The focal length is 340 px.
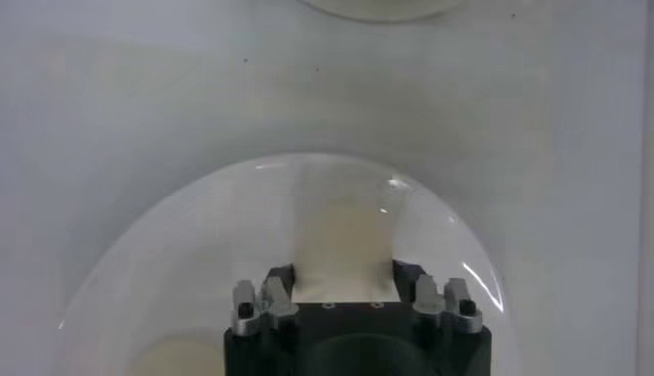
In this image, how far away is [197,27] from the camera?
231 mm

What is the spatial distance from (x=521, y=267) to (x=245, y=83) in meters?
0.267

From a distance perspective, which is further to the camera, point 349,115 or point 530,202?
point 530,202

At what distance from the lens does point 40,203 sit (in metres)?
0.209

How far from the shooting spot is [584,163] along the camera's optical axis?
0.300 meters

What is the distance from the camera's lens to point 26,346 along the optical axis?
8.12 inches

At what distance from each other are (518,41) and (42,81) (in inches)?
14.09

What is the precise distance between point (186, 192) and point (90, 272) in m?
0.081

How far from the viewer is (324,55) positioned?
0.820ft

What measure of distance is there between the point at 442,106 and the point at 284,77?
0.128m

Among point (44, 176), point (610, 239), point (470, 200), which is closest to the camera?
point (44, 176)

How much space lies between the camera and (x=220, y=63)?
0.234 metres

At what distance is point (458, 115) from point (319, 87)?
11.6 cm

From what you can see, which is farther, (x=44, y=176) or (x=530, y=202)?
(x=530, y=202)

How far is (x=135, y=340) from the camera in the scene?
0.214 metres

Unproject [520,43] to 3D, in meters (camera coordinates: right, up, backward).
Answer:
(0.165, 0.130, -0.288)

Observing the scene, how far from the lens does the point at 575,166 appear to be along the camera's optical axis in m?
0.298

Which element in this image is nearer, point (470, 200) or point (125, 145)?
point (125, 145)

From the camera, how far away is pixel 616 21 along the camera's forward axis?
1.019 ft

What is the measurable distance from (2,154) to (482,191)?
336mm

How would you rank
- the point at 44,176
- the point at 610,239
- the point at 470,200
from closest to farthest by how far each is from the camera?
the point at 44,176 → the point at 470,200 → the point at 610,239

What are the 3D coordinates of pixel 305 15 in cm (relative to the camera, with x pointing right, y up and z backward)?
(-1.8, 13.2, -24.7)

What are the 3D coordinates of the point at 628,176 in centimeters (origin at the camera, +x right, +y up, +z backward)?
(28.0, 1.7, -31.1)
